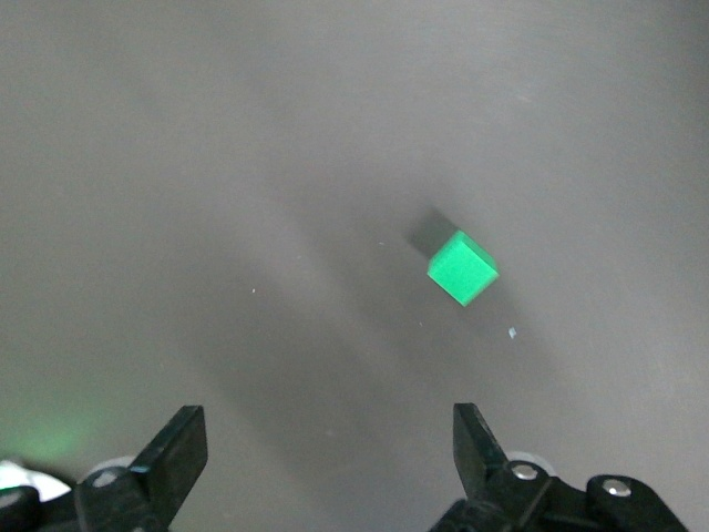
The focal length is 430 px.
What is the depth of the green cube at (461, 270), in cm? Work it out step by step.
Physical span ~ 4.1 cm
Edges: (444, 290), (481, 248)
Apparent span = sqrt((481 - 444)**2 + (290 - 248)**2) = 56 px
Depth = focal length * physical span / apparent span = 430 * 4.1 / 56 = 31.5 cm
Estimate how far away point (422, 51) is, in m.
0.297
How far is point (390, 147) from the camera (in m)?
0.322
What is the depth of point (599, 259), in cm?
31.6
